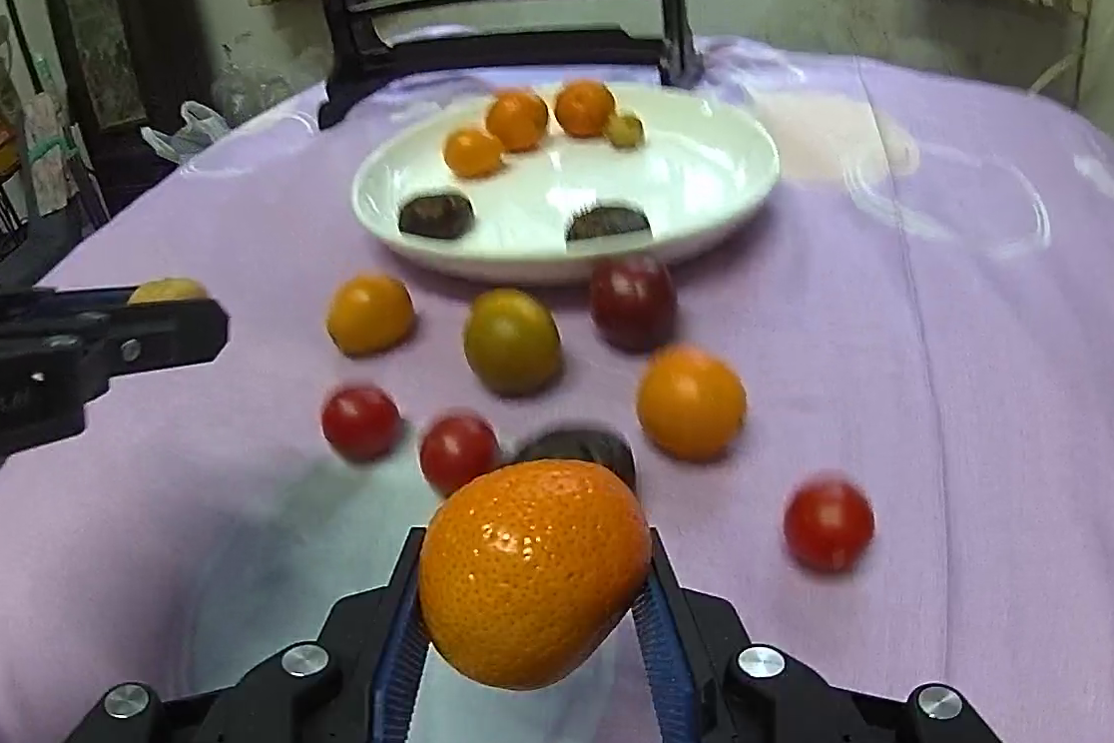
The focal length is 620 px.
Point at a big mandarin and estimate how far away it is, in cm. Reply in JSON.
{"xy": [534, 558], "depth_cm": 8.9}
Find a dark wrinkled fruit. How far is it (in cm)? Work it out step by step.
Location: (440, 216)
Edge pixels: (398, 215), (473, 215)
Span in the image = 473 − 398 = 75 px
True span ≈ 4.1 cm
Distance = focal length × true span ÷ span in the image = 620 × 4.1 ÷ 75 = 33.9 cm
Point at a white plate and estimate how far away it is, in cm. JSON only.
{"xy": [707, 162], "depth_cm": 36.8}
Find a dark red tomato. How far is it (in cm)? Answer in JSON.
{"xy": [829, 522], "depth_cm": 16.7}
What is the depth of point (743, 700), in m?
0.069
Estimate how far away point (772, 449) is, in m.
0.216
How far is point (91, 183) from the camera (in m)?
1.493
